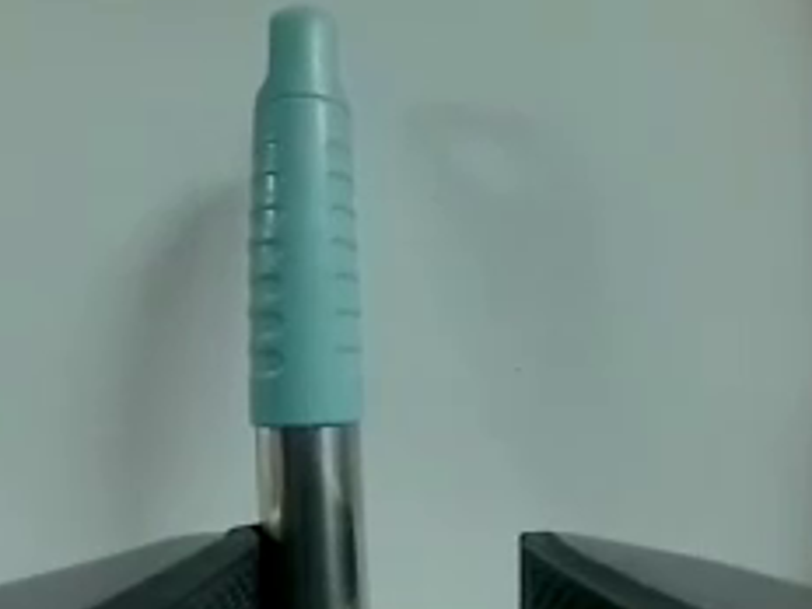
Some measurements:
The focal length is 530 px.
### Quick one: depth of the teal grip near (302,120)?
Close to 0.104 meters.

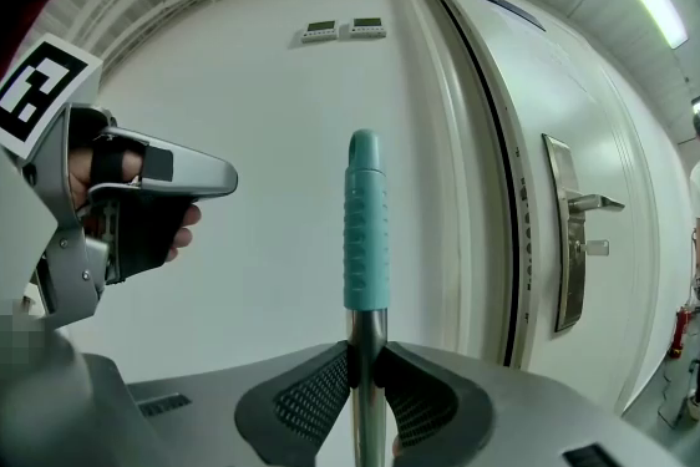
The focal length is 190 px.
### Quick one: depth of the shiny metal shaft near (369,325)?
Close to 0.097 meters.

